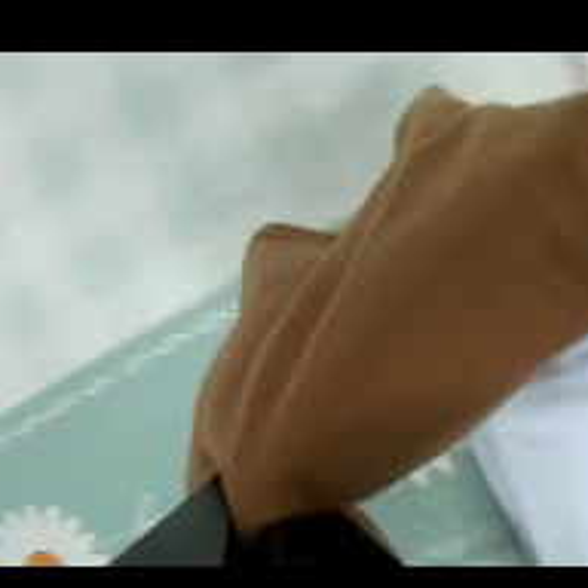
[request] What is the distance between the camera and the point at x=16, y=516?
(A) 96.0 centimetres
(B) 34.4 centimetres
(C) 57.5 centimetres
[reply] (C) 57.5 centimetres
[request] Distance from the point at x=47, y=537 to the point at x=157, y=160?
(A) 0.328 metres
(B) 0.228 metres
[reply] (A) 0.328 metres
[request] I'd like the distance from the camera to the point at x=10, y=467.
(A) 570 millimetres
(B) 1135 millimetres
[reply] (A) 570 millimetres
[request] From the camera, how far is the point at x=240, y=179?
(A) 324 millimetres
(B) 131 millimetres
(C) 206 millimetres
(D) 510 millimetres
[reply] (D) 510 millimetres
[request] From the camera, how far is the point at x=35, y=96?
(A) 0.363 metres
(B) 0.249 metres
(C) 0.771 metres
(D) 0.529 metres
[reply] (D) 0.529 metres
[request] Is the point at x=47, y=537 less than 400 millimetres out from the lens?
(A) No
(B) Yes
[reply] (A) No
